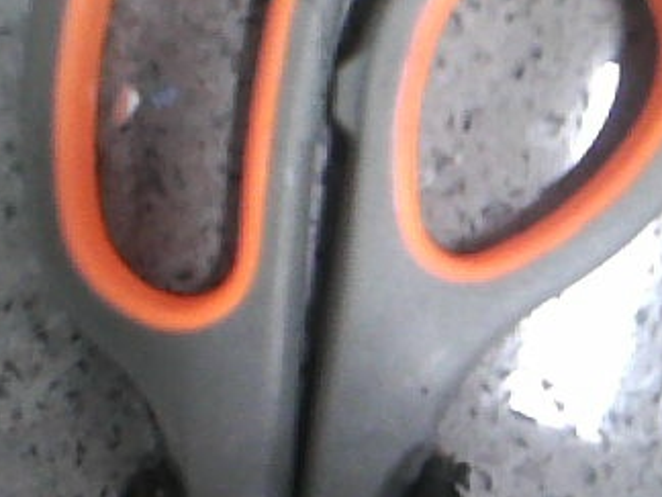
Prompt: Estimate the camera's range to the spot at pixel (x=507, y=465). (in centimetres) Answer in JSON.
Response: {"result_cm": 12.7}

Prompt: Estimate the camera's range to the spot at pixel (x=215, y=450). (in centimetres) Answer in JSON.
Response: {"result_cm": 10.4}

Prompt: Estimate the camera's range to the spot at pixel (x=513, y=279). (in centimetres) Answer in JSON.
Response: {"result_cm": 10.9}

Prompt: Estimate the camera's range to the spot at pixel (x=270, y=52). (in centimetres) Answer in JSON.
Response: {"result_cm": 10.5}

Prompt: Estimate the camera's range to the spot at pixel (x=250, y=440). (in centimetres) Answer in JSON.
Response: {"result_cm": 10.4}

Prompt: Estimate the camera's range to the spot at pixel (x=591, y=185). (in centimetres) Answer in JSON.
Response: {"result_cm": 11.7}

